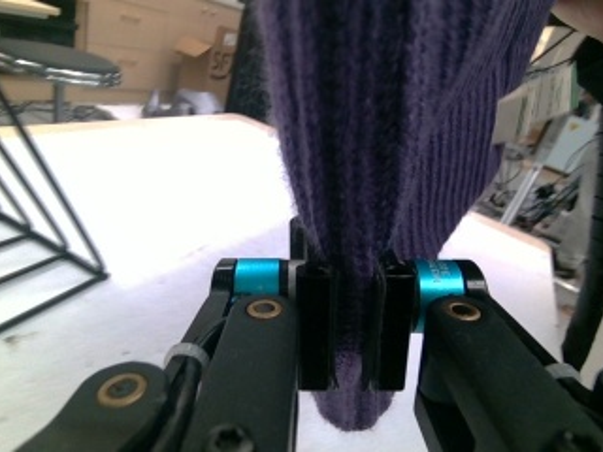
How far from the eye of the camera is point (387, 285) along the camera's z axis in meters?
0.08

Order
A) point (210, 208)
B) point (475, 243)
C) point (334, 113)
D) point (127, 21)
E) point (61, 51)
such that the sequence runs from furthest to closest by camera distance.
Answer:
point (127, 21)
point (61, 51)
point (475, 243)
point (210, 208)
point (334, 113)

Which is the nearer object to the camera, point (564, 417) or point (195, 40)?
point (564, 417)

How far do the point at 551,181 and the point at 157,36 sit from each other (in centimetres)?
286.3

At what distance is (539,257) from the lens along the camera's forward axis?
49.6cm

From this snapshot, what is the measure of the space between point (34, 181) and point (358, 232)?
33.5 centimetres

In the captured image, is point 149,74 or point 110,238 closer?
point 110,238

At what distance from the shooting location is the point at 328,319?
86mm

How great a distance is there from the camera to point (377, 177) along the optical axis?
3.09 inches

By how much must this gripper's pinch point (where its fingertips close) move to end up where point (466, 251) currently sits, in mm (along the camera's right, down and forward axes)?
(171, 20, 333)

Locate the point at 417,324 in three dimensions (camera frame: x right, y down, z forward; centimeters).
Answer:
(2.4, 2.1, 8.6)

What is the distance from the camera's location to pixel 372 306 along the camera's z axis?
0.09 metres

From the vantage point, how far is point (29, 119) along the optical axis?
2.19 metres

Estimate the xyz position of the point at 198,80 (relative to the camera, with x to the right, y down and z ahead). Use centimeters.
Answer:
(-75.6, -107.4, 299.6)

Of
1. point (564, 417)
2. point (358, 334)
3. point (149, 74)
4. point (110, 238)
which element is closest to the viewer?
point (564, 417)

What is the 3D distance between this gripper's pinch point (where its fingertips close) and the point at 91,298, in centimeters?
17.7

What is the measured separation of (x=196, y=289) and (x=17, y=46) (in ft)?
3.90

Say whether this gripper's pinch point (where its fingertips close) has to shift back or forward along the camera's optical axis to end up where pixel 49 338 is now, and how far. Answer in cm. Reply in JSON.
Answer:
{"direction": "forward", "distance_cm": 8.5}

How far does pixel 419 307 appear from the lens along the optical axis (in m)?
0.09

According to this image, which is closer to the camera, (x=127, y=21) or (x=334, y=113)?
(x=334, y=113)

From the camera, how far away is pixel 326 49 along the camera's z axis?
0.07m

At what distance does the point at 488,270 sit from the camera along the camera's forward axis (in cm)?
42.0

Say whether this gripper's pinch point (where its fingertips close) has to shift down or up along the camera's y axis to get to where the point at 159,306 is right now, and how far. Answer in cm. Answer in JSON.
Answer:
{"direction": "down", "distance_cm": 4.0}

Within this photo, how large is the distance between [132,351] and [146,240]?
109mm

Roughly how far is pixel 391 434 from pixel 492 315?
15.9 centimetres

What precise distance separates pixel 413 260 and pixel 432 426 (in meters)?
0.03

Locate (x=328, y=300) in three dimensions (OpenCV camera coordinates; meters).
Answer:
(0.006, 0.015, 0.085)
